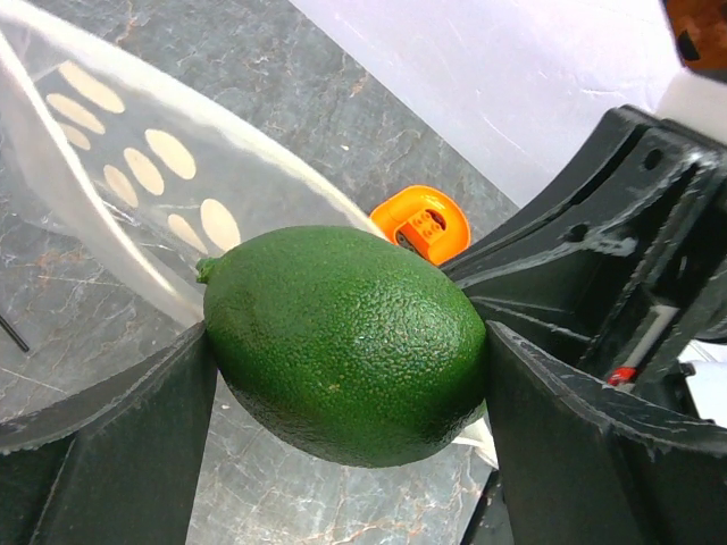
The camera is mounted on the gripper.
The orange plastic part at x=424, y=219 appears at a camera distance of 533 millimeters.
